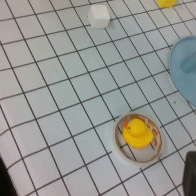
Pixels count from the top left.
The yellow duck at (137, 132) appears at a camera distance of 36.4 centimetres.
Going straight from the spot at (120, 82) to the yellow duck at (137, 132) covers 10.2 centimetres.
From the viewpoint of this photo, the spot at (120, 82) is 42.8 centimetres away.
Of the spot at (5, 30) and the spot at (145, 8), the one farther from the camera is the spot at (145, 8).
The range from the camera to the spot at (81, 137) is 36.9 centimetres.
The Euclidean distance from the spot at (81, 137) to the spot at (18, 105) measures 10.4 centimetres.
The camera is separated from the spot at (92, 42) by 44.7 centimetres.
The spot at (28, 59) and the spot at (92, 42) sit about 11.8 centimetres from each other.
